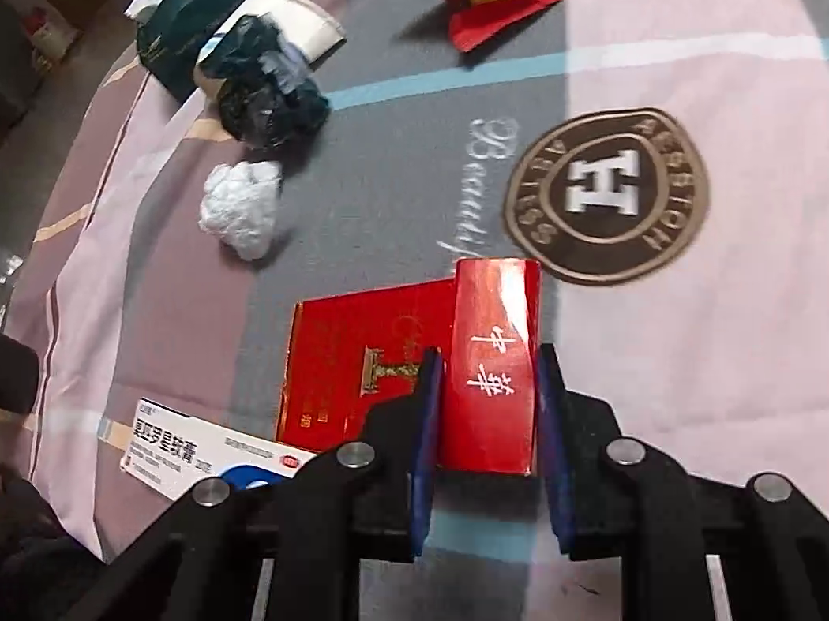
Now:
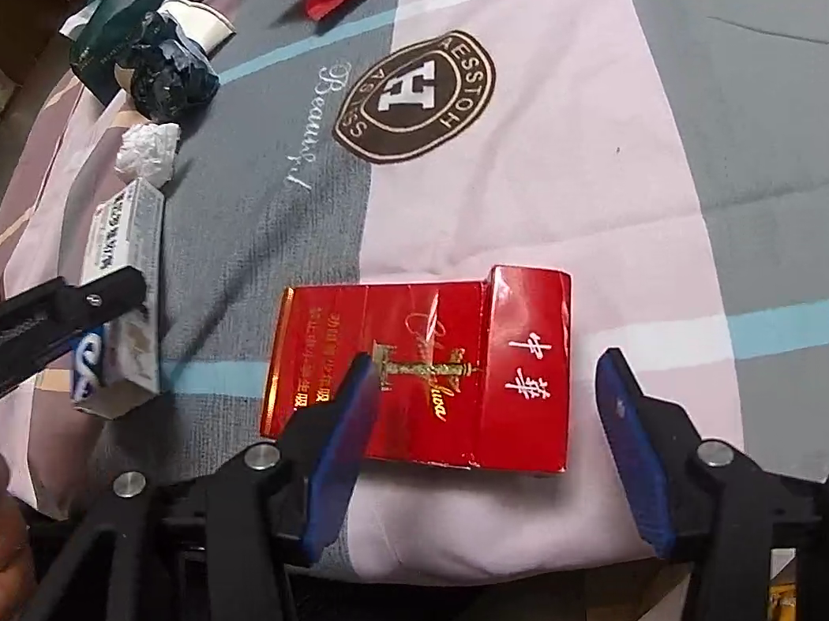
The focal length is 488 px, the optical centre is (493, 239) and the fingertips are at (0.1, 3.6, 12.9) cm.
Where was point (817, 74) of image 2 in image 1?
out of view
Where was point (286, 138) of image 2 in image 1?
[434, 213]
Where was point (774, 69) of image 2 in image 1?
out of view
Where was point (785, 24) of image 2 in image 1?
out of view
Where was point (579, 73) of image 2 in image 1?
[800, 201]
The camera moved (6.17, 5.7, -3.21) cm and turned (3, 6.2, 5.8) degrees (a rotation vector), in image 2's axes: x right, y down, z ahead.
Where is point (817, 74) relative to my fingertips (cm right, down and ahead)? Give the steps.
Same point in image 1: out of view, so can't triangulate
Estimated depth ≈ 17.7 cm
Right of the camera ≈ 14.8 cm
Down from the camera ≈ -7.5 cm
From the fingertips = (right, down, depth) - fingertips = (14.8, -7.5, 17.7) - (0.1, 3.6, 12.9) = (14.7, -11.1, 4.8) cm
Between the fingers? no
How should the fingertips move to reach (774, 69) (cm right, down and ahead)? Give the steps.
Same point in image 1: out of view, so can't triangulate
Estimated depth ≈ 18.3 cm
Right of the camera ≈ 12.6 cm
Down from the camera ≈ -7.6 cm
From the fingertips = (right, down, depth) - fingertips = (12.6, -7.6, 18.3) - (0.1, 3.6, 12.9) = (12.5, -11.2, 5.4) cm
Between the fingers? no
